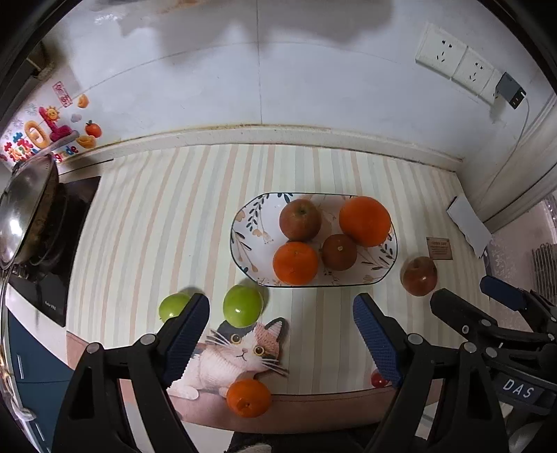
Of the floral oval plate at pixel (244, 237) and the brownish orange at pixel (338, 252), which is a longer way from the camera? floral oval plate
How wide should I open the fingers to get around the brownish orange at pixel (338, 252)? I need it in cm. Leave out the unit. 5.4
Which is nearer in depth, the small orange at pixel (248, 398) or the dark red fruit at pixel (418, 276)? small orange
